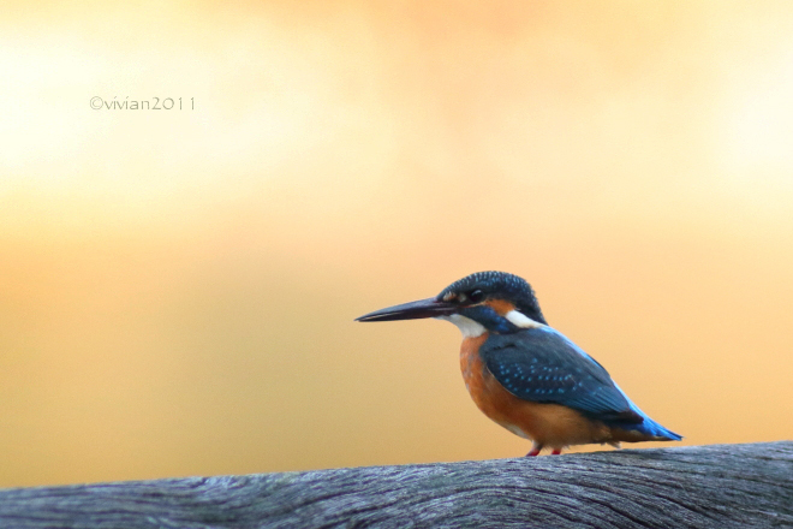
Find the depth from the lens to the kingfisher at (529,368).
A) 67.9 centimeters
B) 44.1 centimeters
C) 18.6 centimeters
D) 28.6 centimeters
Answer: B
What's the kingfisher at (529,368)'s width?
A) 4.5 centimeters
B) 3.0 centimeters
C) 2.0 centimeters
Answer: A
